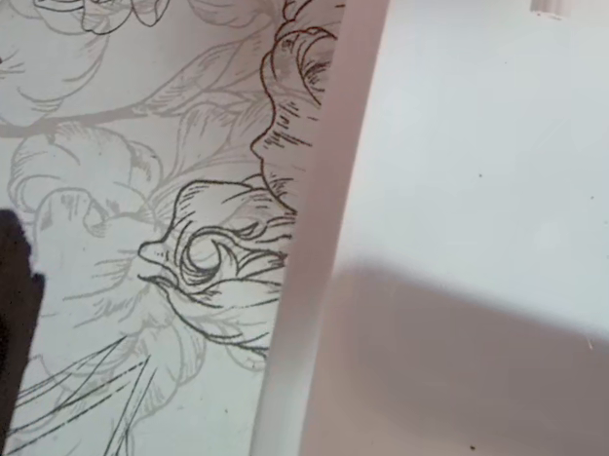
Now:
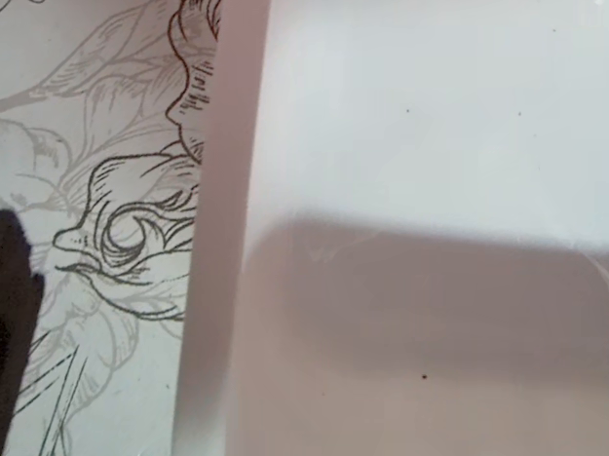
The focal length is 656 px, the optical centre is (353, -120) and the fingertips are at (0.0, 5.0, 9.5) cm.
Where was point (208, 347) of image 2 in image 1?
[289, 370]
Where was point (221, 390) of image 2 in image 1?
[294, 418]
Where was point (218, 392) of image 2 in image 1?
[292, 418]
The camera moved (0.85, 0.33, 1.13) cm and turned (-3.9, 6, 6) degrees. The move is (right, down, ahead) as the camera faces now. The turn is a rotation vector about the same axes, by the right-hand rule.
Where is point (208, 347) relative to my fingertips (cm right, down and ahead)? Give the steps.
Match in image 1: (289, 370)
Lens distortion: small
Without the rotation = (289, 370) rotated by (3.9, -6, -6) degrees = (271, 316)
Shift in x = 271 − 208 = 63 px
Pixels from centre = 271 − 353 = -82 px
Depth = (focal length × move right − pixels from centre × move ahead) / shift = (656 × 0.85 − (-82) × 1.13) / 63 = (557.6 − (-92.66)) / 63 = 650.26 / 63 = 10.3 cm
Right of the camera ≈ -2.3 cm
Down from the camera ≈ 6.9 cm
Offset = (right, down, depth) − fingertips = (-2.3, 6.9, 10.3) − (0.0, 5.0, 9.5) = (-2.3, 1.9, 0.8) cm
Would closing now pinch that exact spot? no
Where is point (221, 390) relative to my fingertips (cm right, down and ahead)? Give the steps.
Match in image 1: (294, 418)
Lens distortion: small
Without the rotation = (294, 418) rotated by (3.9, -6, -6) degrees = (281, 359)
Shift in x = 281 − 221 = 60 px
Pixels from centre = 281 − 353 = -72 px
Depth = (focal length × move right − pixels from centre × move ahead) / shift = (656 × 0.85 − (-72) × 1.13) / 60 = (557.6 − (-81.36)) / 60 = 638.96 / 60 = 10.6 cm
Right of the camera ≈ -2.1 cm
Down from the camera ≈ 7.7 cm
Offset = (right, down, depth) − fingertips = (-2.1, 7.7, 10.6) − (0.0, 5.0, 9.5) = (-2.1, 2.7, 1.1) cm
Would closing now pinch that exact spot? no
